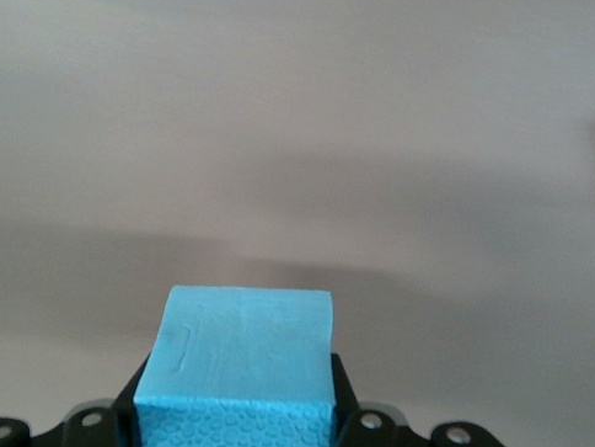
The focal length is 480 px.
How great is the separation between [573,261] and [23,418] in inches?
13.16

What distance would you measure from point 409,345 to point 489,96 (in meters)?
0.14

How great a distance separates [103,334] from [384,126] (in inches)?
7.69

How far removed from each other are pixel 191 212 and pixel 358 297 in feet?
0.34

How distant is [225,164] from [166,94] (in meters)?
0.05

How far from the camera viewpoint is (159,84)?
23.4 centimetres

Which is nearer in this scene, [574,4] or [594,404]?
[574,4]

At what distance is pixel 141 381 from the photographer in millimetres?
131

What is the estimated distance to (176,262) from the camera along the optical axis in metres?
0.26

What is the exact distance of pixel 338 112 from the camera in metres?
0.24

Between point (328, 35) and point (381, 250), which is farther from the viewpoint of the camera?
point (381, 250)

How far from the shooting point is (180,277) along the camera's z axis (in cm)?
26.4

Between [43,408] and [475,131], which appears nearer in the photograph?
[475,131]

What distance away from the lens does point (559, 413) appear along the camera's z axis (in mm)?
293

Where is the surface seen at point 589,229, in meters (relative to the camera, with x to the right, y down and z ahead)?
(0.157, 0.003, 0.261)

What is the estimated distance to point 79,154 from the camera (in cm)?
24.3

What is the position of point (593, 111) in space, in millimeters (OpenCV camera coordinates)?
(150, -57, 243)

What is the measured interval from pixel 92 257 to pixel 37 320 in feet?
0.17

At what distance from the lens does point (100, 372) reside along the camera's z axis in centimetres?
28.0

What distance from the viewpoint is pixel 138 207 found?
25.2 centimetres

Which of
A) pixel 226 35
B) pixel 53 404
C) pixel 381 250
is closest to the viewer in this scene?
pixel 226 35

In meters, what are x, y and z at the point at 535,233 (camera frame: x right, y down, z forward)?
(0.128, 0.005, 0.261)

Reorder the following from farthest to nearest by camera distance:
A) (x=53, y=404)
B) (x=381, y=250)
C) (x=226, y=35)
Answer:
(x=53, y=404) > (x=381, y=250) > (x=226, y=35)
